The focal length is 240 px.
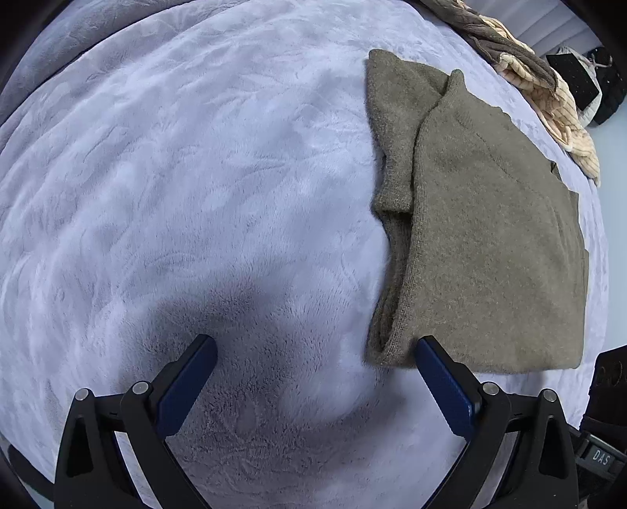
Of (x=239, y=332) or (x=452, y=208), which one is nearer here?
(x=239, y=332)

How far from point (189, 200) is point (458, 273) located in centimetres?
16.0

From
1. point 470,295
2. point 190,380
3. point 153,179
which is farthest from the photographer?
point 470,295

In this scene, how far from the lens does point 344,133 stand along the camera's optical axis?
0.134 metres

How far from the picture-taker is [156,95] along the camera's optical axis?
104mm

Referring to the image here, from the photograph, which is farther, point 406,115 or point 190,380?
point 406,115

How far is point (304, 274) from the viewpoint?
118 mm

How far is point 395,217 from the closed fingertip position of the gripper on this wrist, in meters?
0.079

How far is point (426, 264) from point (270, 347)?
92 mm

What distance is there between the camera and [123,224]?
9.6 cm

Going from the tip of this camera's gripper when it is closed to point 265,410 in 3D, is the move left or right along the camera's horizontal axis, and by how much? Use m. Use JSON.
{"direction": "left", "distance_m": 0.024}

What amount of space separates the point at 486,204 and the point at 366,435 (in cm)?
18.3

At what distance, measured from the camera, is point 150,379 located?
9.0 cm

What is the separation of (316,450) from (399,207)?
0.469 ft

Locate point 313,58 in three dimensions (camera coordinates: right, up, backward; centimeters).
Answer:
(-0.1, 15.9, -13.4)

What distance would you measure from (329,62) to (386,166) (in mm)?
105

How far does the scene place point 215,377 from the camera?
0.326 feet

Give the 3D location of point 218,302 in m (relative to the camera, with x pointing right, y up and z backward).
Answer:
(-0.045, -0.017, -0.105)

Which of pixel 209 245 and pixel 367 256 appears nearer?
pixel 209 245

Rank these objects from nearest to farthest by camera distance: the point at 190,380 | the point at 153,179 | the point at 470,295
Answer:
the point at 190,380 → the point at 153,179 → the point at 470,295

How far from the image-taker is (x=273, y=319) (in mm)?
111

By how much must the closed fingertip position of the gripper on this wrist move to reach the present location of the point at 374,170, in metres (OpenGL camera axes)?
(0.036, 0.094, -0.006)

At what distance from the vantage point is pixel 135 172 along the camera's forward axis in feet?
0.324

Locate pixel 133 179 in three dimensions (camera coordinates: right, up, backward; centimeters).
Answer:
(-9.9, 4.8, -9.8)

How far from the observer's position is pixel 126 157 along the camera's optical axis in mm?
98

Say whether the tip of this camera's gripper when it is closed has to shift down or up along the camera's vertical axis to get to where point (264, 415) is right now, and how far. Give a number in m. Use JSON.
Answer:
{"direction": "down", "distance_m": 0.039}

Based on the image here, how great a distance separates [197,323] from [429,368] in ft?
0.355
